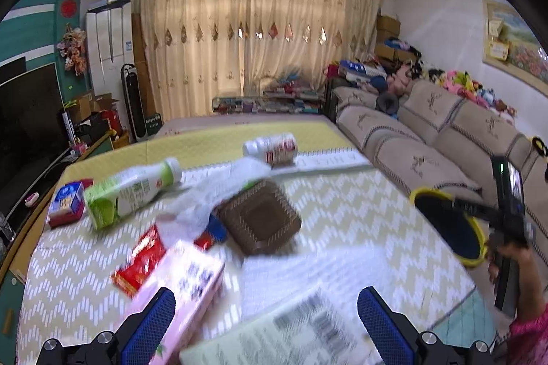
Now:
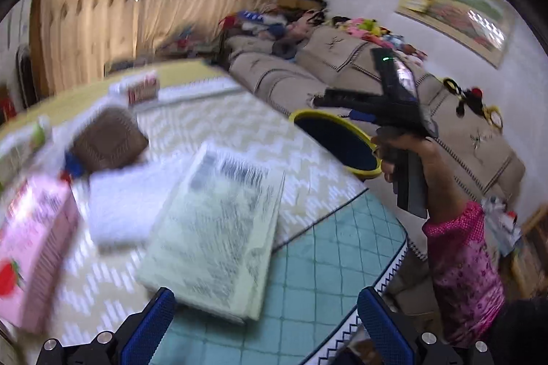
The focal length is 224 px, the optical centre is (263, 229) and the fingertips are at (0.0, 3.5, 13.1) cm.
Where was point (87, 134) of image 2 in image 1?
[243, 208]
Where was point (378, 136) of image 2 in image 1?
[490, 241]
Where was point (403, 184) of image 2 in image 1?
[502, 287]
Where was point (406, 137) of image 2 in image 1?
[511, 245]
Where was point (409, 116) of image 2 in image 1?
[516, 228]
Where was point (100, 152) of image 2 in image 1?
[257, 232]
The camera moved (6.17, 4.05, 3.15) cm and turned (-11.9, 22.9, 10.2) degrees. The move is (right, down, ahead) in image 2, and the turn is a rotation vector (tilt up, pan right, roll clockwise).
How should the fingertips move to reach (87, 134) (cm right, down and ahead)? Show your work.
In image 1: (243, 208)
Lens distortion: too large to triangulate
Depth ~ 14.7 cm
Right of the camera ~ -16.5 cm
Down from the camera ~ -9.0 cm
Offset = (right, down, depth) - fingertips = (-16.5, -9.0, 14.7) - (0.0, 3.5, 13.1) = (-16.5, -12.5, 1.6) cm
Would closing now pinch that exact spot? no
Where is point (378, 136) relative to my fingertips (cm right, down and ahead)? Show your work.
In image 1: (490, 241)
Lens distortion: too large to triangulate
Depth ~ 25.4 cm
Right of the camera ~ 15.6 cm
Down from the camera ~ -12.7 cm
Offset = (right, down, depth) - fingertips = (15.6, -12.7, 25.4) - (0.0, 3.5, 13.1) = (15.6, -16.2, 12.3) cm
Would closing now pinch that exact spot? no
